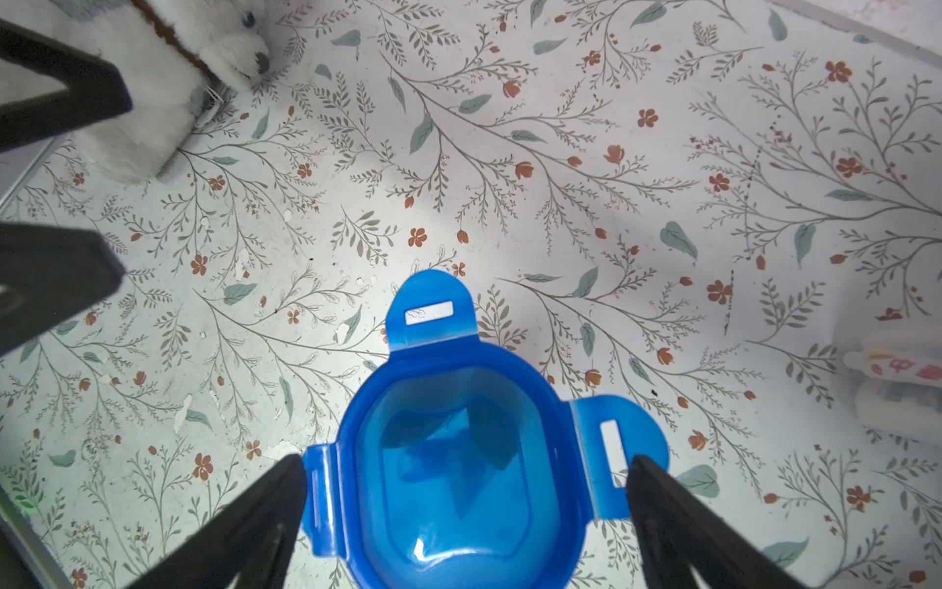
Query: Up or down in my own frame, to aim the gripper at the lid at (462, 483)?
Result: down
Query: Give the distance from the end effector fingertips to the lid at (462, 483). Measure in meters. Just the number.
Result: 0.030
